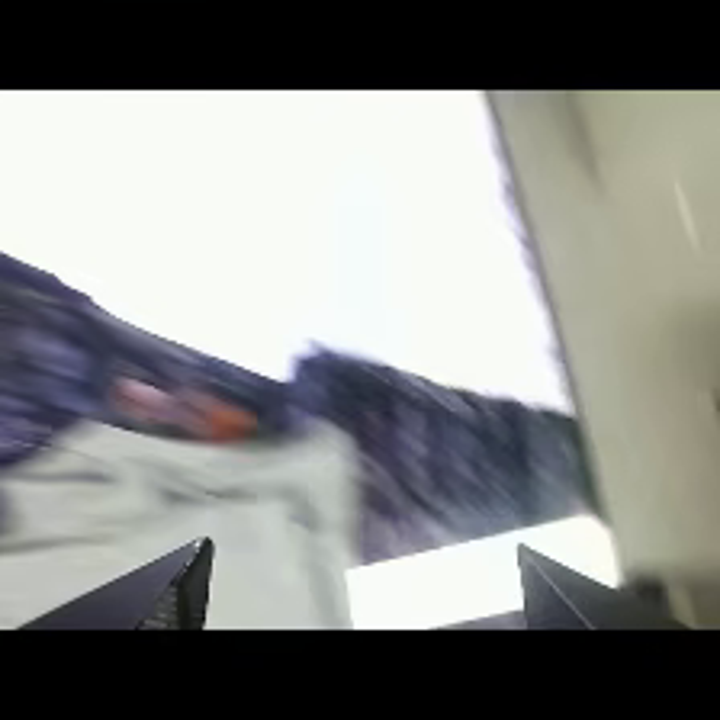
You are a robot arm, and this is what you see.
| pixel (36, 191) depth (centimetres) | 50.2 |
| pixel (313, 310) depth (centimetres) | 56.7 |
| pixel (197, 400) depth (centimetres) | 52.4 |
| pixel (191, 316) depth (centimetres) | 53.2 |
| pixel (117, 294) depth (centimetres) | 51.4 |
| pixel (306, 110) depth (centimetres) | 59.2 |
